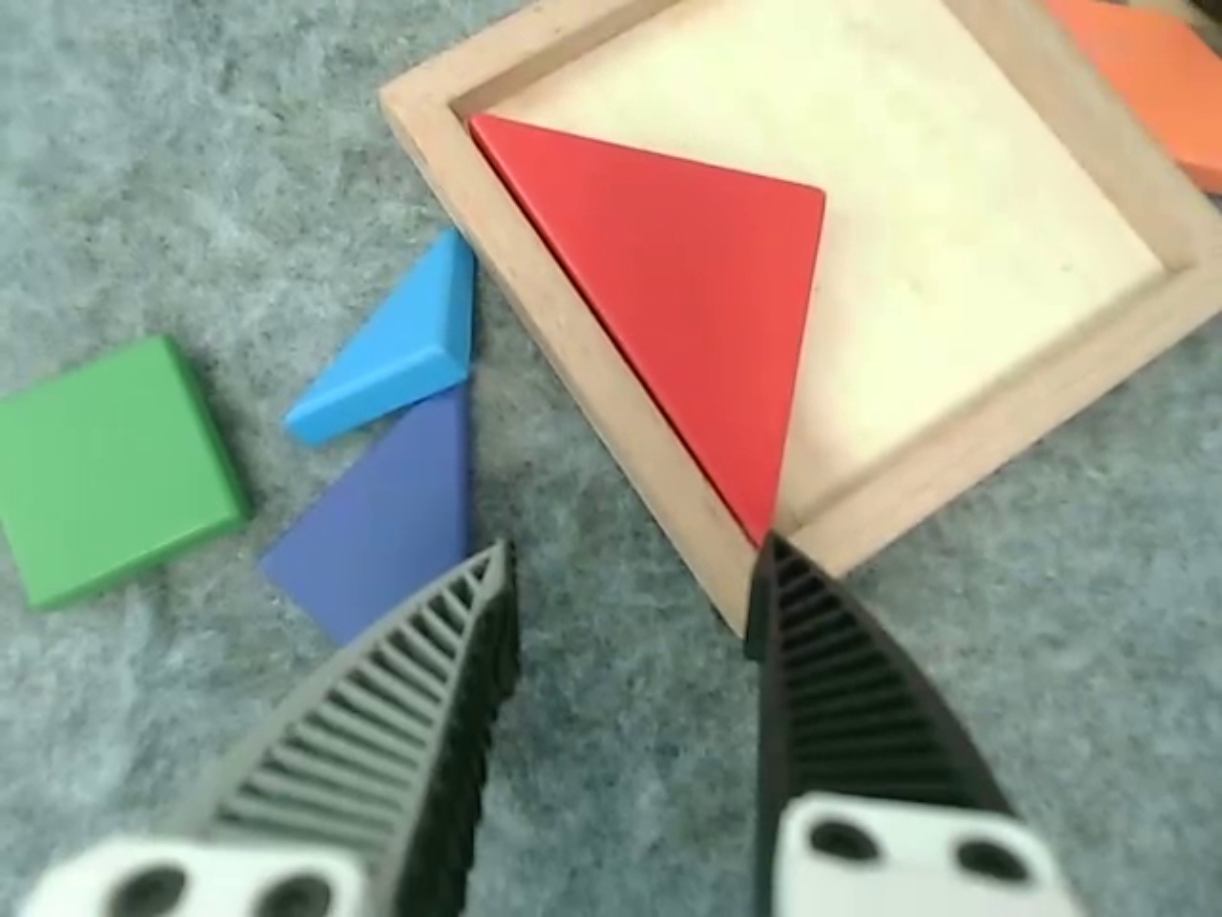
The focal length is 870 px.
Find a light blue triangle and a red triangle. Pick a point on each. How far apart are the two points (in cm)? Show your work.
Light blue triangle: at (392, 352), depth ≈ 14.7 cm
Red triangle: at (678, 287), depth ≈ 15.8 cm
Gap across the image ≈ 5.1 cm
Depth gap = 15.8 - 14.7 = 1.1 cm
Total distance = √(gap across the image² + depth gap²) = √(5.1² + 1.1²) = 5.2 cm
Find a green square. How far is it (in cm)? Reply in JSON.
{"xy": [115, 461], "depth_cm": 14.5}
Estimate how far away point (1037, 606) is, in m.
0.162
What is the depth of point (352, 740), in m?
0.088
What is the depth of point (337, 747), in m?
0.086
